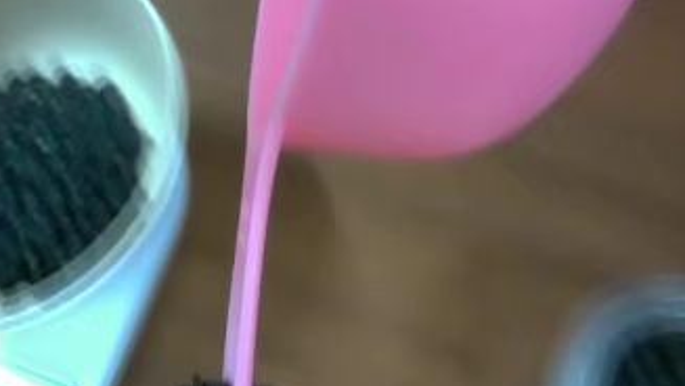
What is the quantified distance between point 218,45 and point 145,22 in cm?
10.8

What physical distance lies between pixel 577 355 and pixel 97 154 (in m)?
0.213

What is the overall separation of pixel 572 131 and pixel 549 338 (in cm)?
10.6

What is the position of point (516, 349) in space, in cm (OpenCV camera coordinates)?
(7.8, 7.2, 33.3)

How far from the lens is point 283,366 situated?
323 mm

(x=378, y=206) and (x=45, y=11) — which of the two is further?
(x=378, y=206)

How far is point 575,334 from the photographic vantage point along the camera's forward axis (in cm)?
33.7

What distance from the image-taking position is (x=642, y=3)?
39.2 cm

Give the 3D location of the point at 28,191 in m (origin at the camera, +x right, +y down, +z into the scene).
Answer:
(-0.141, 0.000, 0.288)

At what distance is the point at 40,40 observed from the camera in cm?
31.0

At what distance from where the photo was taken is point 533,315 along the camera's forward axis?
1.111 ft

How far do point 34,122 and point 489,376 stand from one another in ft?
0.795

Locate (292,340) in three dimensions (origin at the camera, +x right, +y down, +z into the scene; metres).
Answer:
(-0.025, 0.070, 0.326)

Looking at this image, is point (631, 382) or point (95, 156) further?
point (95, 156)

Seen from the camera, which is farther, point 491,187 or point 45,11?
point 491,187

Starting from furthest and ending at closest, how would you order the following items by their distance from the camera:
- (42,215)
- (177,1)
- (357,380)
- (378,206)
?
(177,1) → (378,206) → (357,380) → (42,215)

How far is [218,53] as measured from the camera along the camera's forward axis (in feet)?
1.210

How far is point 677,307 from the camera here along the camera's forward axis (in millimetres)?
270

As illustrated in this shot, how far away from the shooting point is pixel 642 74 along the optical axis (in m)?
0.379

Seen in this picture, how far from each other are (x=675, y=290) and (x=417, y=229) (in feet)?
0.393

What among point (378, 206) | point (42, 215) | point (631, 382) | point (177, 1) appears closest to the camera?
point (631, 382)

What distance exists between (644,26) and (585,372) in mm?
212

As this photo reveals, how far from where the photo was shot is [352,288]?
33.6cm
